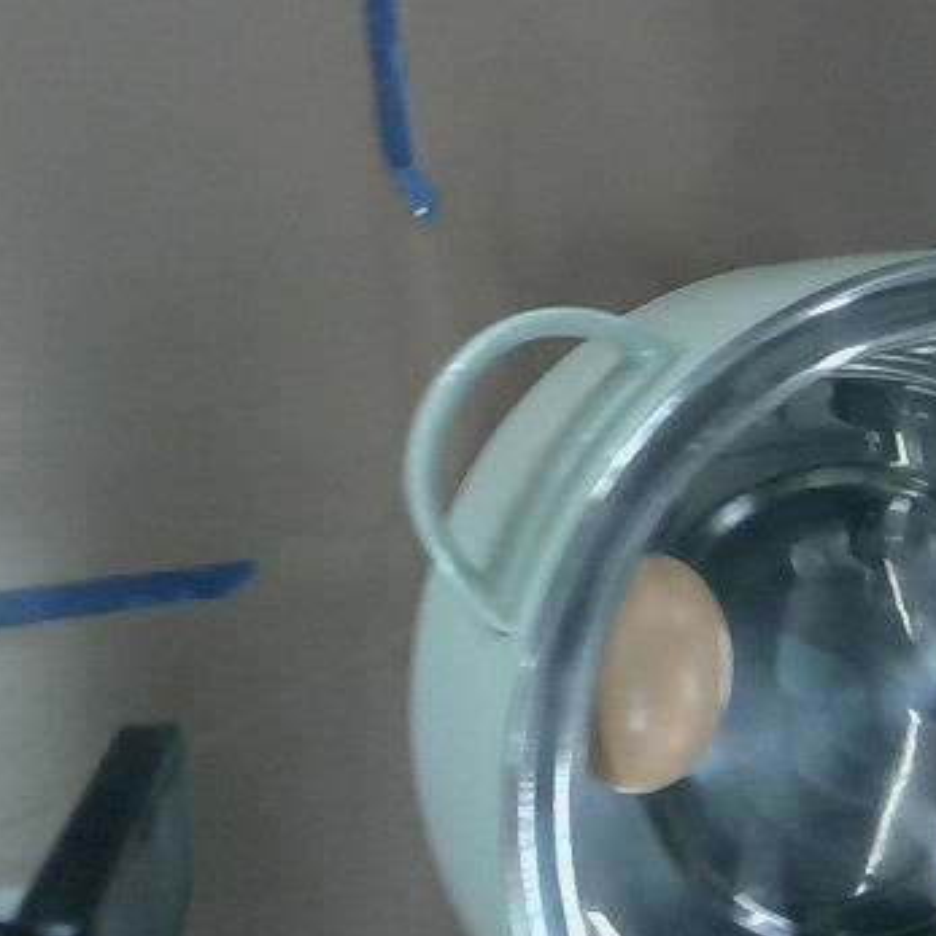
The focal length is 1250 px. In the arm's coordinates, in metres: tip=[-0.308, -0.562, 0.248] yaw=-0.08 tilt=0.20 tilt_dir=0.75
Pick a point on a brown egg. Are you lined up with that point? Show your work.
Brown egg: at (664, 664)
Where the gripper would land: (398, 515)
Gap right in the image ≈ 0.064 m
Gap up in the image ≈ -0.031 m
Image right, in the arm's axes = (cos(yaw), sin(yaw)) = (cos(-0.08), sin(-0.08)) = (0.997, -0.080)
Image up, in the arm's axes = (-sin(yaw), cos(yaw)) = (0.080, 0.997)
Move = gap right × image right + gap up × image up = 0.064 × (0.997, -0.080) + (-0.031) × (0.080, 0.997) = (0.061, -0.036) m
Target = tip + move = (-0.308, -0.562) + (0.061, -0.036) = (-0.247, -0.598) m
Length of the move = √(0.061² + (-0.036)²) = 0.071 m
Lined up (within 0.02 m)? 0.071 ≥ 0.02, so no
